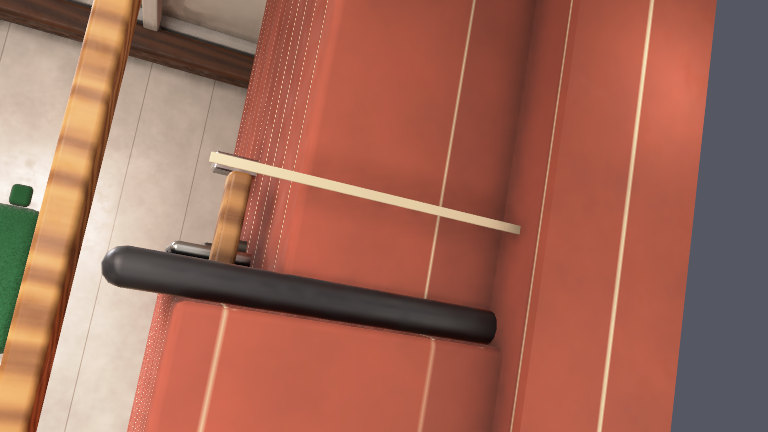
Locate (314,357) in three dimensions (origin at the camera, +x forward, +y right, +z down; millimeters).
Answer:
(574, -68, 138)

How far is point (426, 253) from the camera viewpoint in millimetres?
668

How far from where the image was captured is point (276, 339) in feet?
1.84

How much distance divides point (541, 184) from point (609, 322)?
168mm

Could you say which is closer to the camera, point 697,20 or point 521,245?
point 521,245

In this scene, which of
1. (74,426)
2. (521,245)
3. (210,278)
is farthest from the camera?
(74,426)

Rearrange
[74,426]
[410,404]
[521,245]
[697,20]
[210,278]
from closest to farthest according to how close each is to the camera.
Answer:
[210,278]
[410,404]
[521,245]
[697,20]
[74,426]

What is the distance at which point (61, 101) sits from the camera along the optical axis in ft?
8.19

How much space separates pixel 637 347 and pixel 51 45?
2.65 m

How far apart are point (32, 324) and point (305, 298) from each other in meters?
0.29

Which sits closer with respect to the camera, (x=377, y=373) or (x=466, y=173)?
(x=377, y=373)

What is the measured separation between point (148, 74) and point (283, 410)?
2.42 metres

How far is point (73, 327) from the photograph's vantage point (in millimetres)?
2462

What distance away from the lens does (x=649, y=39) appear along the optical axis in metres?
0.69

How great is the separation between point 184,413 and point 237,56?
2316 millimetres

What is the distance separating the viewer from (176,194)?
8.662ft

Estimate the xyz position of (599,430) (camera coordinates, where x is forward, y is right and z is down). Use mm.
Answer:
(630, 231, 230)

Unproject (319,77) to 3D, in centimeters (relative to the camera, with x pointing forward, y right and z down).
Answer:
(64.9, -7.1, -15.3)

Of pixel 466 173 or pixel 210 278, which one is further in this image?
pixel 466 173

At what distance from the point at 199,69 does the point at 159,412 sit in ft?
7.54

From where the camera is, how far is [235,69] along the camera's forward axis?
2609 mm

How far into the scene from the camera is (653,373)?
0.66 metres

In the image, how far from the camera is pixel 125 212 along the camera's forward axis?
8.400 feet
